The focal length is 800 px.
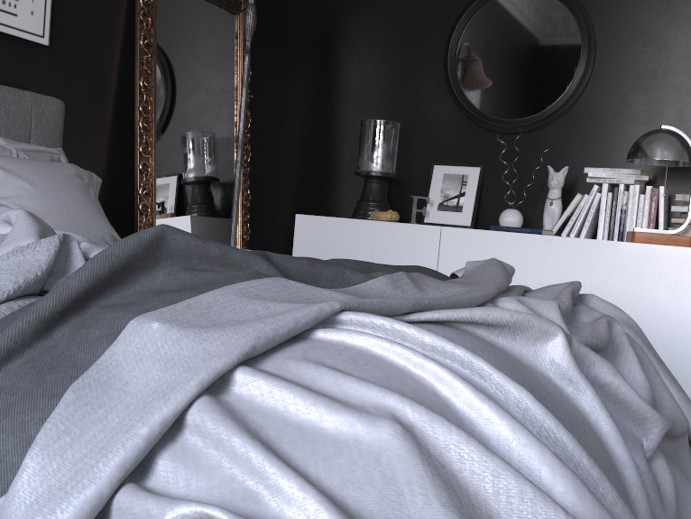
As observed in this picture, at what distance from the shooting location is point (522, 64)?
4.77m

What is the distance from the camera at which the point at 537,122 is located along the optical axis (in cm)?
470

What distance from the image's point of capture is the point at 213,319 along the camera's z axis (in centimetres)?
125

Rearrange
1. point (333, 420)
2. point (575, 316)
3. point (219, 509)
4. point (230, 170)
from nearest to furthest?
point (219, 509) < point (333, 420) < point (575, 316) < point (230, 170)

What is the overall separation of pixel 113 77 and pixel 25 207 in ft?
5.00

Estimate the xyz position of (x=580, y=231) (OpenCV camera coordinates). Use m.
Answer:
(1.30, -0.15, 4.39)

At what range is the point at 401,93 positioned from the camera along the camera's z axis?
5.16m

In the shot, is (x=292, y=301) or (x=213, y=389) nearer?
(x=213, y=389)

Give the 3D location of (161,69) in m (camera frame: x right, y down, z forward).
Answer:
(-0.97, -1.01, 4.30)

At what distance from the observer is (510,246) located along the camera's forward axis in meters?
4.16

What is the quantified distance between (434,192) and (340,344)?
12.5 ft

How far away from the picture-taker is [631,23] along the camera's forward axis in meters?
4.51

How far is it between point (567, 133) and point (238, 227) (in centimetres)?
204

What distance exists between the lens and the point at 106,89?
4.07 meters

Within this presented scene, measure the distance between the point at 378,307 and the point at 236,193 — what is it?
2.63 metres

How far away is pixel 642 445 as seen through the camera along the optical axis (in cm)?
180

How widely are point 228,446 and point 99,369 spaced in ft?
0.87

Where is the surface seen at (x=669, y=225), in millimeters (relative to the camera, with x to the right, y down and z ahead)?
(1806, -191, 4411)

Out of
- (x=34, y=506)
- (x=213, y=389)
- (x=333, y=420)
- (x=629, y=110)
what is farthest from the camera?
(x=629, y=110)

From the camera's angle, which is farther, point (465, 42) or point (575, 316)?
point (465, 42)

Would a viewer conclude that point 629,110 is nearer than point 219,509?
No

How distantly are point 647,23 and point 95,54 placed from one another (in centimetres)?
298

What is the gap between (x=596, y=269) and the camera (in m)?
3.95
